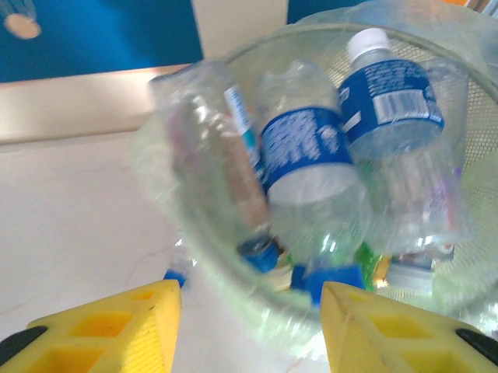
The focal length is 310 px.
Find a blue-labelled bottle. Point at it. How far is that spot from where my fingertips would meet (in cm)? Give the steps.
Where the fingertips would meet: at (251, 295), depth ≈ 9.4 cm
Blue-labelled bottle: at (317, 193), depth ≈ 17.2 cm
Forward = object depth - fingertip depth = 17.2 - 9.4 = 7.8 cm
Right of the fingertips ≈ 3.8 cm
Down from the fingertips ≈ -2.9 cm
Straight-line distance = sqrt(forward^2 + right^2 + down^2) = sqrt(7.8^2 + 3.8^2 + (-2.9)^2) = 9.1 cm
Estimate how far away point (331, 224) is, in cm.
17.3
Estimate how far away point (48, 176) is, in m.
0.550
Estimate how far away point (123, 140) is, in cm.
57.8
